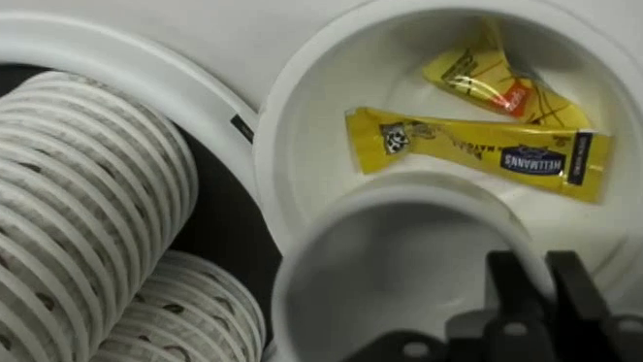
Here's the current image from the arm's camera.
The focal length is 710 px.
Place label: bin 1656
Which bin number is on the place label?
Bin 1656
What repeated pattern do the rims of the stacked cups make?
Stripes
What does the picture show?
A gripper at a white cup over a white bowl holding yellow condiment packets, with stacks of paper cups to the left.
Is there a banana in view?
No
Please estimate how far the bowl at (306, 103) lies from the point at (385, 272).
0.082 m
what depth is the bowl at (306, 103) at
0.260 m
